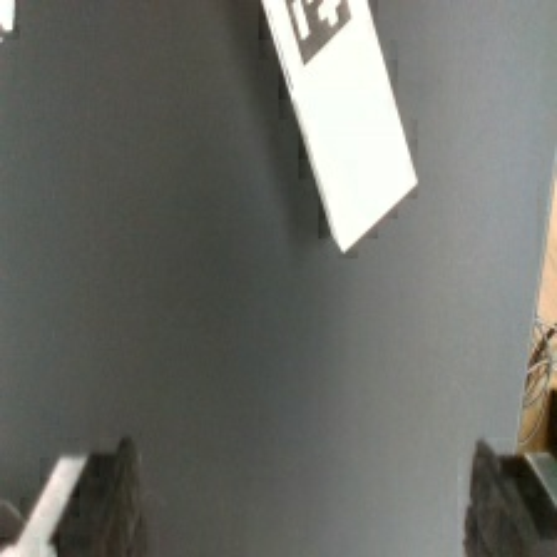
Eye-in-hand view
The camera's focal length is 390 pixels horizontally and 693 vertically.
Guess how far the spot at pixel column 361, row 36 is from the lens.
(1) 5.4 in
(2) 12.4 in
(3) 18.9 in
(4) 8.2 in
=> (1) 5.4 in
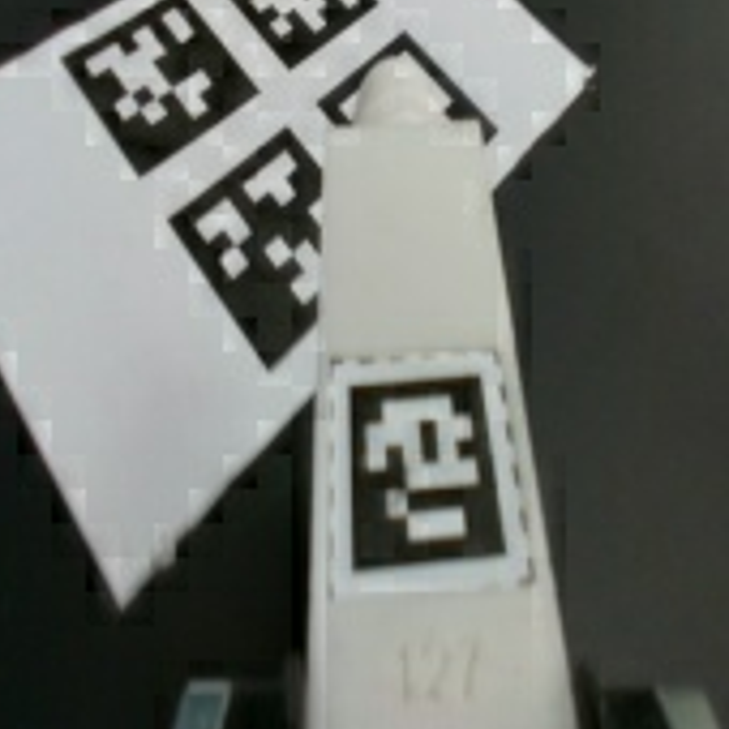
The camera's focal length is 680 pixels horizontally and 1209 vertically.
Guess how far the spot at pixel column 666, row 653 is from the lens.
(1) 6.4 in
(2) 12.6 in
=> (1) 6.4 in
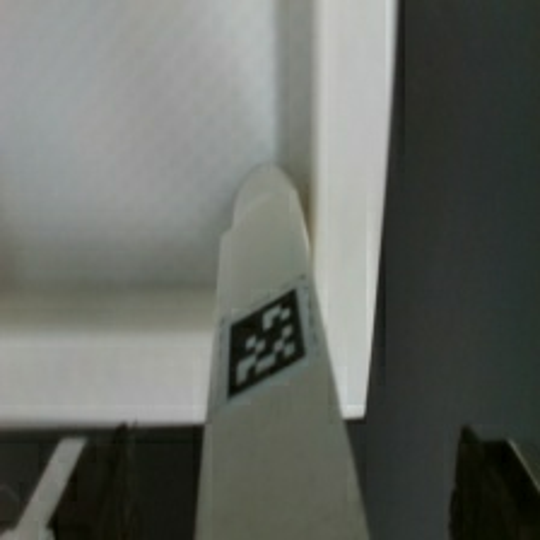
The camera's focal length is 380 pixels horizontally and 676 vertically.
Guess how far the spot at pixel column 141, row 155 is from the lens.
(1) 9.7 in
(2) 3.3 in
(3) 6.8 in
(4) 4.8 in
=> (3) 6.8 in
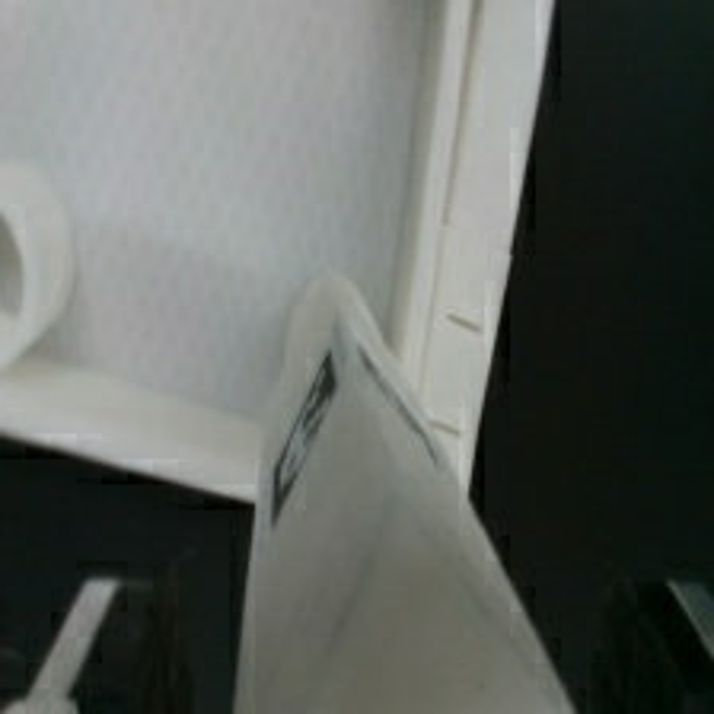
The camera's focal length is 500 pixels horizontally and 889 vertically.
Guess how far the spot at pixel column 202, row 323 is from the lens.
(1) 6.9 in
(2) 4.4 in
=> (1) 6.9 in
